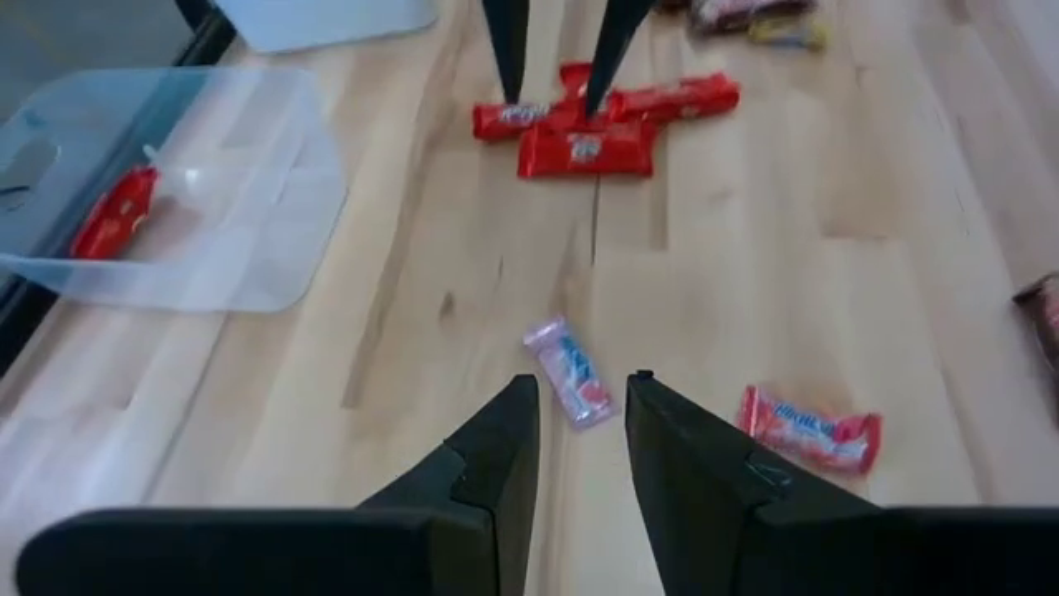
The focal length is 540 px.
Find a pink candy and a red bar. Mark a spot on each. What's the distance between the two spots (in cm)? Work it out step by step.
Pink candy: at (568, 373), depth ~ 27.9 cm
Red bar: at (116, 212), depth ~ 36.5 cm
Difference across the image ~ 32.1 cm
Depth difference = 36.5 - 27.9 = 8.6 cm
Straight-line distance = sqrt(difference across the image**2 + depth difference**2) = sqrt(32.1**2 + 8.6**2) = 33.2 cm
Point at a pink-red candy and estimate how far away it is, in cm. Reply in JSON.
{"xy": [811, 434], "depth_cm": 24.1}
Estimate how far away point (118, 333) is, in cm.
33.8
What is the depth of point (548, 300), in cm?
31.1
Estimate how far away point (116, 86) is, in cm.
36.1
